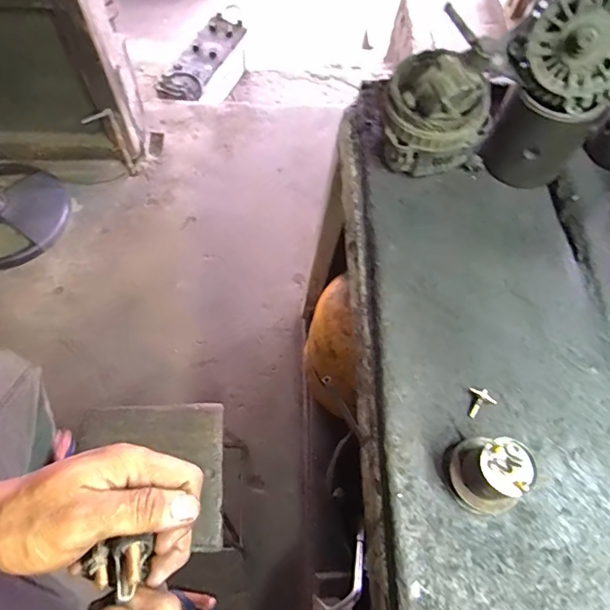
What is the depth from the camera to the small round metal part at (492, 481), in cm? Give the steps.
Opposite edges: (448, 474), (537, 474)
Physical size across the view ≈ 8.7 cm
Size in pixels = 537 − 448 = 89 px
Focal length ≈ 470 px
Depth = focal length × physical size / size in pixels = 470 × 8.7 / 89 = 45.9 cm
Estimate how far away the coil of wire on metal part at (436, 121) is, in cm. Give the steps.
Opposite edges: (434, 49), (433, 174)
Physical size across the view ≈ 16.7 cm
Size in pixels = √((434 − 433)² + (174 − 49)²) = 125 px
Depth = focal length × physical size / size in pixels = 470 × 16.7 / 125 = 62.8 cm
